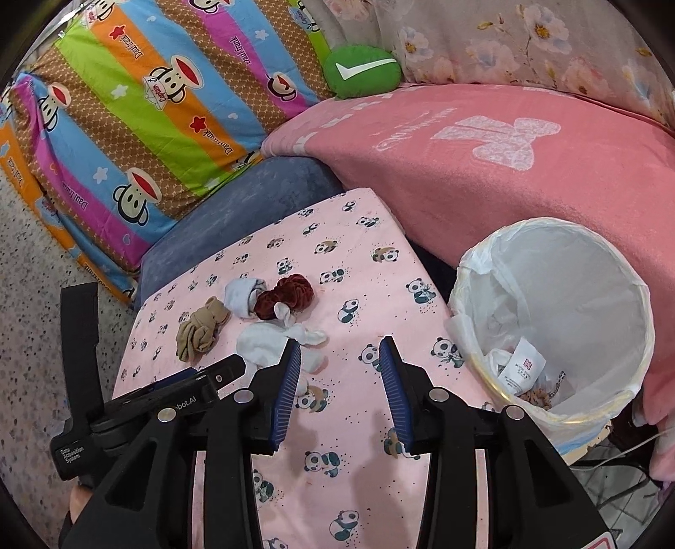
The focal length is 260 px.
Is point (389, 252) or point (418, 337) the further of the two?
point (389, 252)

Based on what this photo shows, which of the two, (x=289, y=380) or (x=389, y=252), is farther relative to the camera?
(x=389, y=252)

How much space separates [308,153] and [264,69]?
51.1 centimetres

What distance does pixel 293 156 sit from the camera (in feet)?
2.674

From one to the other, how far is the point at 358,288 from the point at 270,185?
56.6cm

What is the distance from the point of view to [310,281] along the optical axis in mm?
353

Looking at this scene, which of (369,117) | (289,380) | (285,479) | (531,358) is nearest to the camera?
(289,380)

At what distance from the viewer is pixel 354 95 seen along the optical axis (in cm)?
94.7

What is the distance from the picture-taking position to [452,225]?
16.80 inches

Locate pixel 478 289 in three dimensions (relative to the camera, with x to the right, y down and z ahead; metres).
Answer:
(0.147, 0.005, 0.249)

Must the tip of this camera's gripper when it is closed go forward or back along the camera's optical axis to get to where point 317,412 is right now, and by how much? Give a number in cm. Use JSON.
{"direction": "forward", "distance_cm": 9.9}

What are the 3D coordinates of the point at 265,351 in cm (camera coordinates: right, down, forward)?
(-8.3, 7.6, 28.4)

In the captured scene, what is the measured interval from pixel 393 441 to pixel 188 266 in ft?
2.132

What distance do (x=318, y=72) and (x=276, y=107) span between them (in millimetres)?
285

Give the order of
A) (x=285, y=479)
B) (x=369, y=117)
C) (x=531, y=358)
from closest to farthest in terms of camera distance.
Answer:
(x=285, y=479), (x=531, y=358), (x=369, y=117)

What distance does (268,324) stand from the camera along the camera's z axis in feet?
0.966

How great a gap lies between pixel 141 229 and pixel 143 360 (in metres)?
0.631

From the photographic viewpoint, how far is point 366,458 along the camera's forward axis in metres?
0.184

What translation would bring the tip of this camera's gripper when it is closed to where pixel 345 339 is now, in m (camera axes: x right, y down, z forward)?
(0.005, 0.022, 0.143)

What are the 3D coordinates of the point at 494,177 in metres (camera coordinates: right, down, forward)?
(0.220, -0.151, 0.301)

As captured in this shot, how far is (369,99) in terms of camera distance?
32.48 inches

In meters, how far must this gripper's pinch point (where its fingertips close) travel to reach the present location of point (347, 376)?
0.126

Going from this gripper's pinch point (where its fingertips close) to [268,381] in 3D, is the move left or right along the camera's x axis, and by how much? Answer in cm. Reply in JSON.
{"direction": "left", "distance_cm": 2.7}

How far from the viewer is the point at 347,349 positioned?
264mm

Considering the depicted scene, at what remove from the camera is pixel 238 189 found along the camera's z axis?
0.843m

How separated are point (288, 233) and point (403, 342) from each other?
30.2cm

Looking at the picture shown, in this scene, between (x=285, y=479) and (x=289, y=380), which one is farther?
(x=285, y=479)
